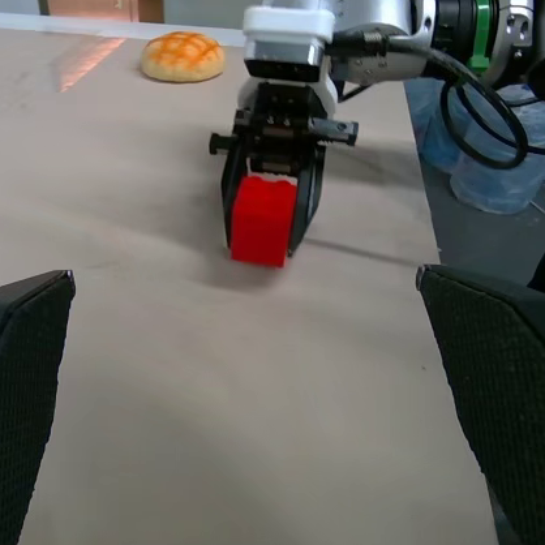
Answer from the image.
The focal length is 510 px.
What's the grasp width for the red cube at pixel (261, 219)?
3.1 centimeters
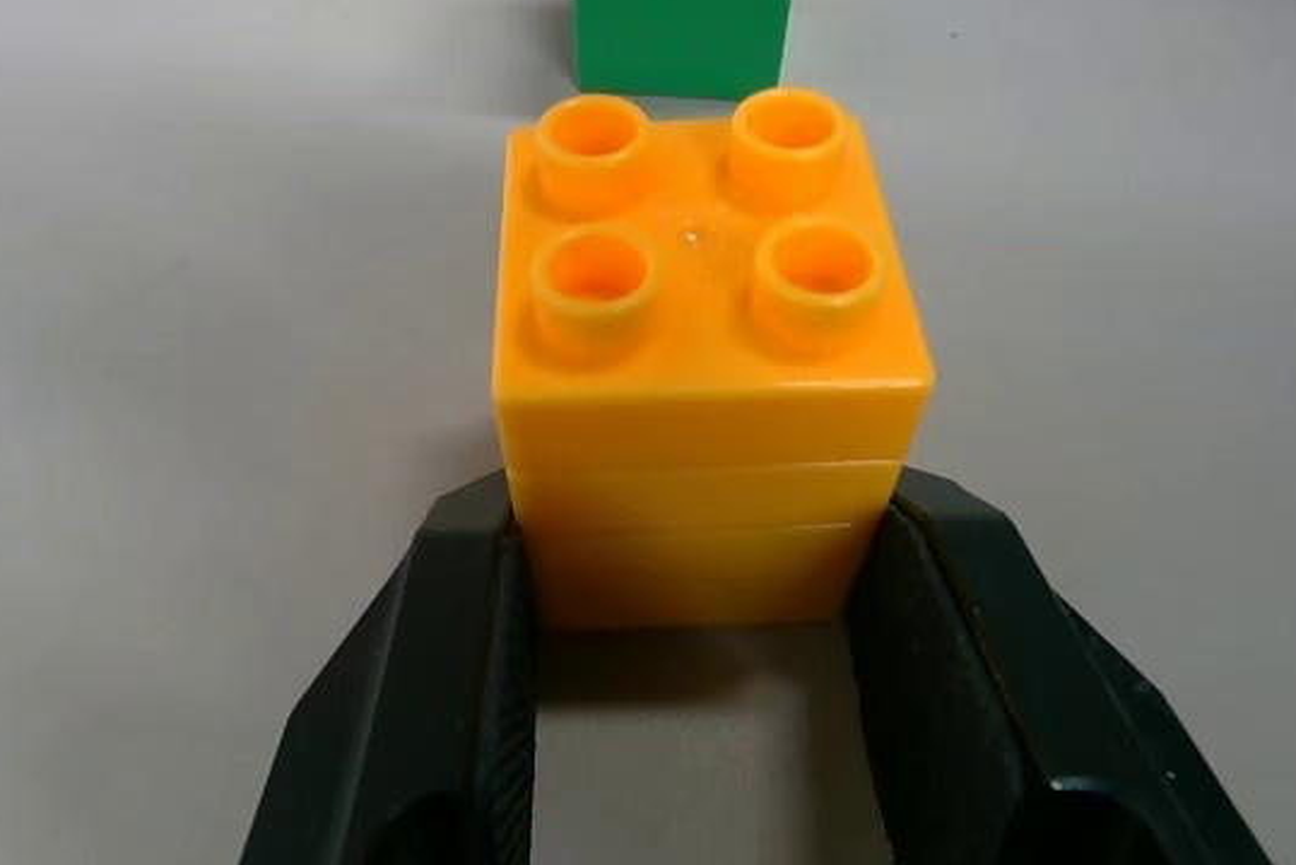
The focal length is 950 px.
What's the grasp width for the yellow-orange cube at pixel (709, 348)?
3.4 centimeters
